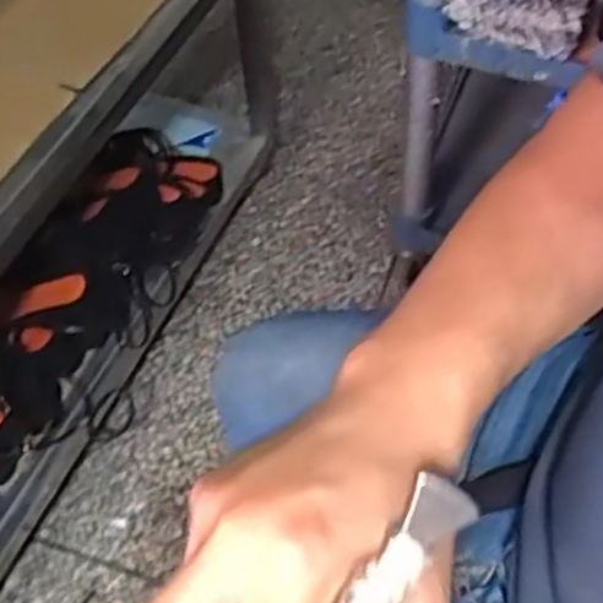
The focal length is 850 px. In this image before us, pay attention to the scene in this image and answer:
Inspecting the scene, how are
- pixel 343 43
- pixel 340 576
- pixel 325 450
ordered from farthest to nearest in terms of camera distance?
1. pixel 343 43
2. pixel 325 450
3. pixel 340 576

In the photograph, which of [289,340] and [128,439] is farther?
[128,439]

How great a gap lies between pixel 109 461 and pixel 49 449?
145 mm

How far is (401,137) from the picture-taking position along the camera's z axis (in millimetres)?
1484

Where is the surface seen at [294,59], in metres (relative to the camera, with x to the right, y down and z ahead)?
(-0.012, -0.454, 1.567)

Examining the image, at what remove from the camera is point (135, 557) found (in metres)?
1.10

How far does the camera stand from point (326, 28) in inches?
63.81

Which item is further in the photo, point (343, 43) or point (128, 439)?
point (343, 43)

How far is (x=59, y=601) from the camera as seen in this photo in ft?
3.54

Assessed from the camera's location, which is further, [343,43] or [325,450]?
[343,43]

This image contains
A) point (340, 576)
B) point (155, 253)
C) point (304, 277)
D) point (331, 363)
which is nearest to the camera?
point (340, 576)

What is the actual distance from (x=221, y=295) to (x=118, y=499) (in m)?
0.34

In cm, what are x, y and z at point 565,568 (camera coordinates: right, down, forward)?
(12.3, 12.3, 39.9)

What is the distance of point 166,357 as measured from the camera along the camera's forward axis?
1258 mm

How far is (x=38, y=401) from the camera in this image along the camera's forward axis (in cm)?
103.6

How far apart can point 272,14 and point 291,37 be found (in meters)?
0.06

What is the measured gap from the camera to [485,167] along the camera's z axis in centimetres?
122.2

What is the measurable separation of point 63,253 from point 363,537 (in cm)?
80.7

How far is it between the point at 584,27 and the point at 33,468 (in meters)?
0.79

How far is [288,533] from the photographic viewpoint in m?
0.28

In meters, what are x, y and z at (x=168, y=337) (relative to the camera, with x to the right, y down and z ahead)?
(-0.196, 0.052, 1.275)

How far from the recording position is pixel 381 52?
1591 millimetres

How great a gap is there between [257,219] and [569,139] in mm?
1004
